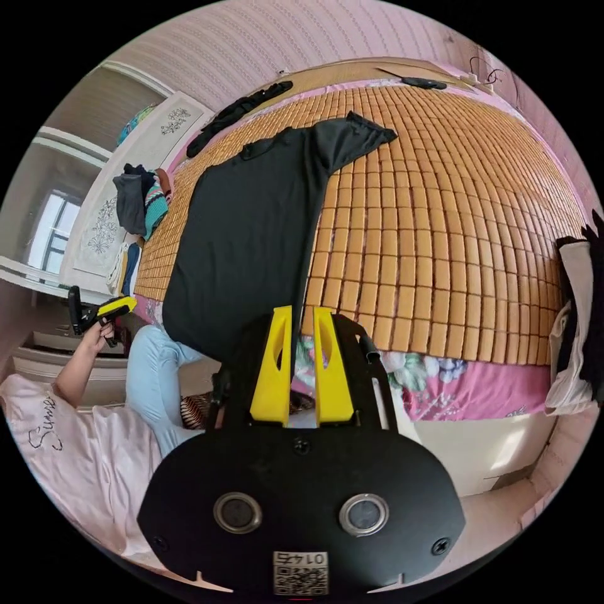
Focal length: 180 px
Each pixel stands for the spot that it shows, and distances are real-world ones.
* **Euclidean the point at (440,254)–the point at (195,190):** 69 cm
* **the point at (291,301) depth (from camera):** 25 cm
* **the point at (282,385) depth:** 7 cm
